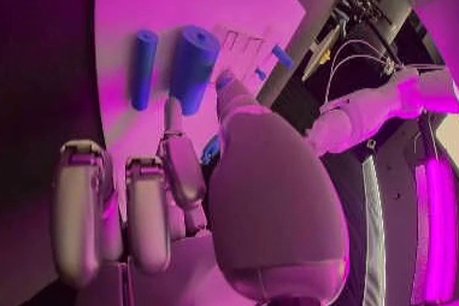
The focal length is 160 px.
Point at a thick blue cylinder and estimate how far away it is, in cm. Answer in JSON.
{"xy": [196, 51], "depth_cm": 11.0}
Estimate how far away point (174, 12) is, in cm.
10.5
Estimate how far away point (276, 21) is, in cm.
22.1
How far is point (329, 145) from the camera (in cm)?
33.3
